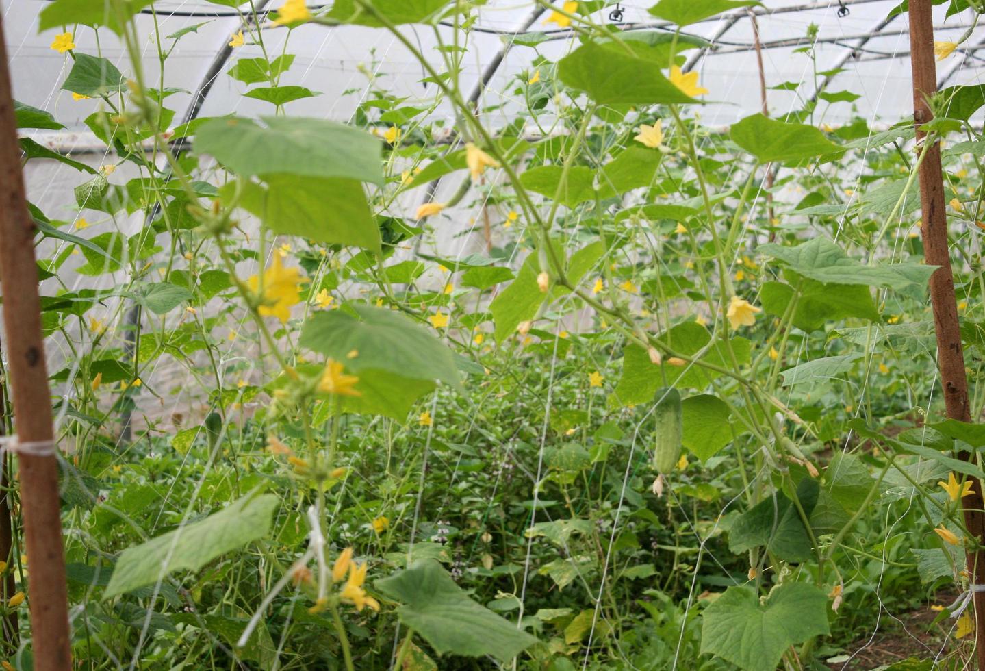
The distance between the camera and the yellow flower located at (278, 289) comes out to 42.1 inches.
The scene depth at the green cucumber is 53.4 inches.
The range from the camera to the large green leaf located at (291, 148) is 39.4 inches.
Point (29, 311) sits 41.4 inches from the camera.
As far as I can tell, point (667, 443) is 53.3 inches from the camera.
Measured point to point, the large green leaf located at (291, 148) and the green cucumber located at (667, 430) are 21.4 inches apart.
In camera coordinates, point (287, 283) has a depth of 42.2 inches.
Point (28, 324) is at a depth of 41.4 inches.
